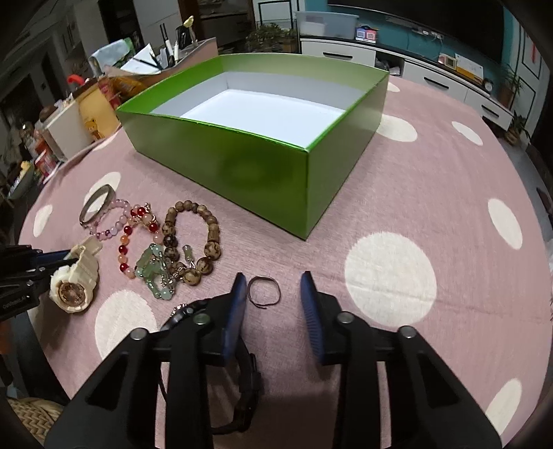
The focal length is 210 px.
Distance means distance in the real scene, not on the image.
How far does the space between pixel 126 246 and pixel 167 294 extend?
0.07 metres

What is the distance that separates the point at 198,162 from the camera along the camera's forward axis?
0.499 feet

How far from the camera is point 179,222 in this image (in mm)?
166

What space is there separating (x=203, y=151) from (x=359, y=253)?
0.13 meters

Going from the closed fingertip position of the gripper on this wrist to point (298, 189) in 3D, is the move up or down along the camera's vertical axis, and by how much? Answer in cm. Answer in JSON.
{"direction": "up", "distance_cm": 5.4}

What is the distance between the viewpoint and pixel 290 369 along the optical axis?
3.93 inches

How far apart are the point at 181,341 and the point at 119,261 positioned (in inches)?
5.08

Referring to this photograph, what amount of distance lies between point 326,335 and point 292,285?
59 millimetres

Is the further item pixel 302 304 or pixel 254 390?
pixel 302 304

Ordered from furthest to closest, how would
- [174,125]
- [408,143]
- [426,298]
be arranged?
[408,143] → [174,125] → [426,298]

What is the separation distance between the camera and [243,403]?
8.2 centimetres

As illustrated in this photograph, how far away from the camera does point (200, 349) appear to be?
0.206 ft

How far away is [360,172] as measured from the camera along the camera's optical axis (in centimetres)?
17.9

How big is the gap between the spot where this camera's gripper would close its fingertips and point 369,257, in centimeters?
6.6

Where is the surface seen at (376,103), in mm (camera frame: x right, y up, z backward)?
(96, 113, -159)

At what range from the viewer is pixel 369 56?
44.27 inches

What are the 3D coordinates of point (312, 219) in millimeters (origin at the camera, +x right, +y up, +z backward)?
(25, 3, -136)

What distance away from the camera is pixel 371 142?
0.675 ft

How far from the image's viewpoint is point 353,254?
0.449 ft

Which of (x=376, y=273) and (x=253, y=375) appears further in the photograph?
(x=376, y=273)

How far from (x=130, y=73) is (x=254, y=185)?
0.46 meters

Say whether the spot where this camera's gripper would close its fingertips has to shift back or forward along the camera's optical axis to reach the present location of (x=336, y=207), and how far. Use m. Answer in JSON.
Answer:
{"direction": "forward", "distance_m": 0.031}

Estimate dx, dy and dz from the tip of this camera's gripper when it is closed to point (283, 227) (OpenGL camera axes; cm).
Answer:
(0.6, 3.5, -1.9)

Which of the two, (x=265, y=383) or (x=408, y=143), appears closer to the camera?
(x=265, y=383)

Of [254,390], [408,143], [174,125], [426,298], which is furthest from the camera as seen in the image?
[408,143]

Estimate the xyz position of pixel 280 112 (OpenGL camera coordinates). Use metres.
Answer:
(0.009, 0.147, -0.252)

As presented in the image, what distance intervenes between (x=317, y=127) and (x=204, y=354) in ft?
0.78
